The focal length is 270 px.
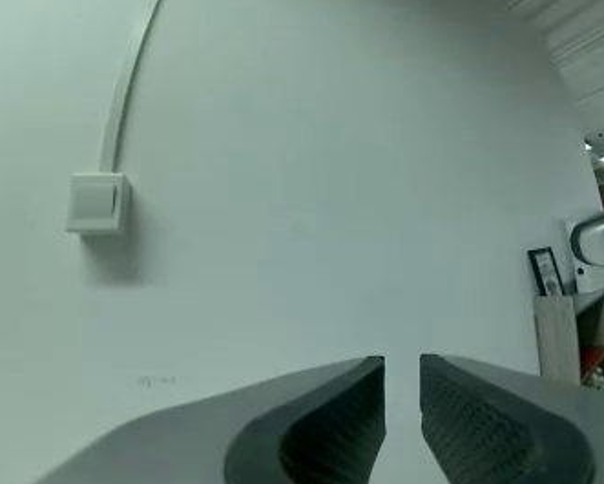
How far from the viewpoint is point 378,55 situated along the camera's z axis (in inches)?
24.21

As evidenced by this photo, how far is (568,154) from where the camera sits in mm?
848

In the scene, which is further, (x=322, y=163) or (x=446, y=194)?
(x=446, y=194)

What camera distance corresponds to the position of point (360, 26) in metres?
0.616

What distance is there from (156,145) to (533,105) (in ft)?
4.413

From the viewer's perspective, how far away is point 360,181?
548mm

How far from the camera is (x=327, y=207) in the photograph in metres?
0.522

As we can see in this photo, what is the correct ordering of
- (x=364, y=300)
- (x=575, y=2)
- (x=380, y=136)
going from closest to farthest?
1. (x=364, y=300)
2. (x=380, y=136)
3. (x=575, y=2)

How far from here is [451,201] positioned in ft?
1.976

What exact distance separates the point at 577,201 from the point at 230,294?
138.4 cm

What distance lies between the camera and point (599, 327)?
1.877 ft

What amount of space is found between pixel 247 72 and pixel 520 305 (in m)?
0.913

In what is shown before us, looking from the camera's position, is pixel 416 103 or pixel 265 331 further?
pixel 416 103

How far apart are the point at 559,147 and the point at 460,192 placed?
0.813 m

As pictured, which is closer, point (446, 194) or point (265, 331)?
point (265, 331)

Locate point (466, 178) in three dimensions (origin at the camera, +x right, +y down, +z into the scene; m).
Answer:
(0.427, -0.174, 0.629)

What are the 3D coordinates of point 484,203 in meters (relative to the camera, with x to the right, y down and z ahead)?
(0.489, -0.106, 0.631)

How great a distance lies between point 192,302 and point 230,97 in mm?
363

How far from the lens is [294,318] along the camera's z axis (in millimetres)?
477

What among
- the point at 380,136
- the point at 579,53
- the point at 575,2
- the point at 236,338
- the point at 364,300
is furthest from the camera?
the point at 579,53

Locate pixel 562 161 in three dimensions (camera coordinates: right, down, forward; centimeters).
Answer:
(112.0, -36.6, 81.6)

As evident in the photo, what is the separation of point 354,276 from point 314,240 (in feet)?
0.335

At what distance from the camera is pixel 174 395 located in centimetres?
41.4
